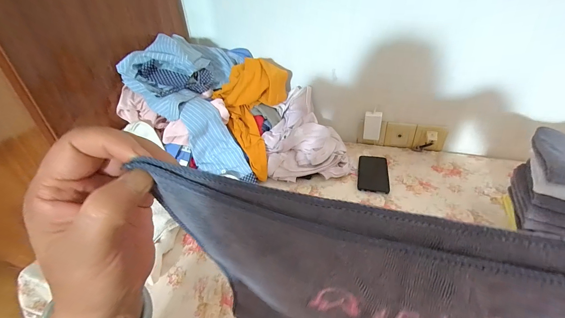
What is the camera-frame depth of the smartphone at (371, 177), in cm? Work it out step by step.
Edges: (373, 156), (373, 192)
Physical size across the view ≈ 10.1 cm
Apparent size = 192 - 156 = 36 px
Focal length ≈ 250 px
Distance = focal length × physical size / apparent size = 250 × 10.1 / 36 = 70.1 cm
